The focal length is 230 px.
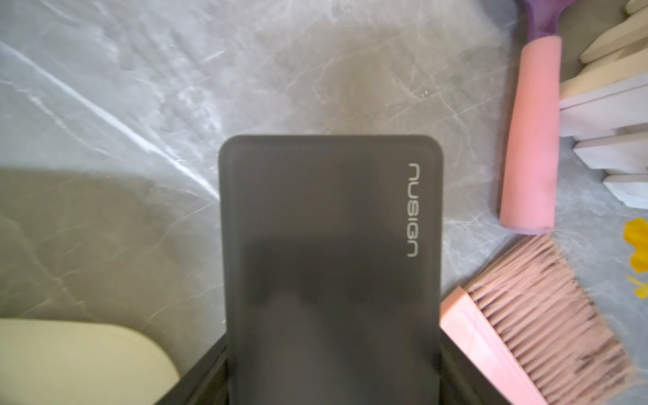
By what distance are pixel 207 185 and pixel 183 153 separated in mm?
24

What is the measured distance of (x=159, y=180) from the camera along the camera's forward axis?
5.81 inches

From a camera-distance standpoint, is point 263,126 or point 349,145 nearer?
point 349,145

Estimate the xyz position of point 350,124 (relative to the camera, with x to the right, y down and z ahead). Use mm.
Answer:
(16, -47, 146)

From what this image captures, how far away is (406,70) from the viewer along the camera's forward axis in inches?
5.62

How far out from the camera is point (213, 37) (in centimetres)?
14.0

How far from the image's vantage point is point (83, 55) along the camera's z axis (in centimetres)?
14.1

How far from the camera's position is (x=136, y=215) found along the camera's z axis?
0.490ft

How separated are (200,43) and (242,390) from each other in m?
0.170

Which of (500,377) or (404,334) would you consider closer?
(404,334)

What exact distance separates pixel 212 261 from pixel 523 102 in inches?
8.40

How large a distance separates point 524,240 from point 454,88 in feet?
0.341

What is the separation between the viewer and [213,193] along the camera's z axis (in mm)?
149

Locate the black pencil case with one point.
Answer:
(329, 245)

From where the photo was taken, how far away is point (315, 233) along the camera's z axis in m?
0.065

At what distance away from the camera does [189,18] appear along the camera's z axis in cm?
13.9

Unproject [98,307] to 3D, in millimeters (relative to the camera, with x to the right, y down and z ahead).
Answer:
(-155, 66, 154)
